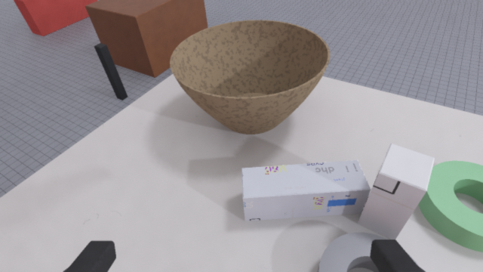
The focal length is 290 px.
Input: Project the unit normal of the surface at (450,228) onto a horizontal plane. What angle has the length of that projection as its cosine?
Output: ~0 deg
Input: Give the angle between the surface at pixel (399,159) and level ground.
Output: ~0 deg
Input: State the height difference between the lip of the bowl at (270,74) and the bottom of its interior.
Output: ~3 inches
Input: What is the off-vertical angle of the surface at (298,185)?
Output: ~90 deg
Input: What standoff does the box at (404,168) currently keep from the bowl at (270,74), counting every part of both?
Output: ~3 inches
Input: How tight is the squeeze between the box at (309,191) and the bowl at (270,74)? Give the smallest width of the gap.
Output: ~2 inches
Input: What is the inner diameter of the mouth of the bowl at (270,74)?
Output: ~6 inches
